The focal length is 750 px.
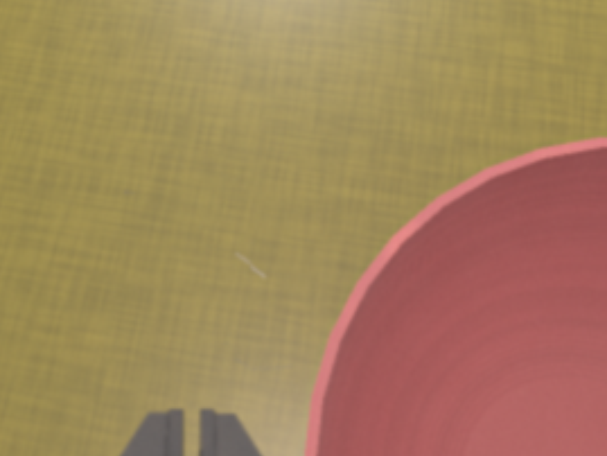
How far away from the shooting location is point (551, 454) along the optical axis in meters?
0.27

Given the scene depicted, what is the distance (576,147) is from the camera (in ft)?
0.76

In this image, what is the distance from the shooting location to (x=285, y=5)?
13.07 inches

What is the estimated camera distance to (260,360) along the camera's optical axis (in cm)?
27.7

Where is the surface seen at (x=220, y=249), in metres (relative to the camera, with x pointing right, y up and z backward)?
(-0.033, -0.008, -0.291)

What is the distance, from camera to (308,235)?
11.64 inches

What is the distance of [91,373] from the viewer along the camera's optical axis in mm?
270

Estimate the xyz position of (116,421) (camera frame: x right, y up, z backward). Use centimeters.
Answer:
(-6.8, -7.0, -26.5)

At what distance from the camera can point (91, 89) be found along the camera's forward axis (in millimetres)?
310

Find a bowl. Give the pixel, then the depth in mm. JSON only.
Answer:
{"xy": [560, 416], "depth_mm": 276}

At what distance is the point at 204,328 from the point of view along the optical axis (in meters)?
0.28
